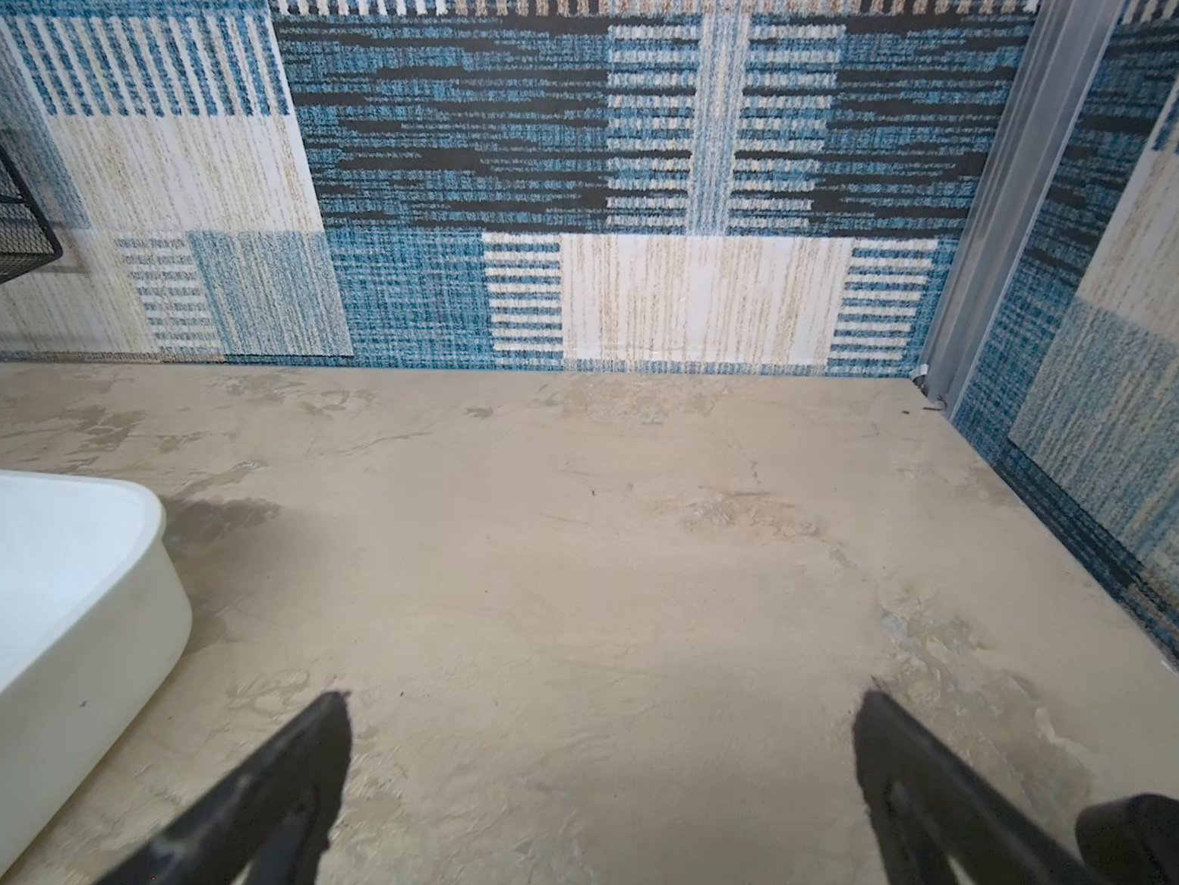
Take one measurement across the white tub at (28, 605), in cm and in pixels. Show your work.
Real size ≈ 14.4 cm
Edge pixels: (37, 474), (37, 832)
Size in pixels = 832 − 474 = 358 px
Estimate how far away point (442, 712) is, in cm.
22.1
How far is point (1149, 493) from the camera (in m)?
0.295
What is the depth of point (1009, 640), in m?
0.253
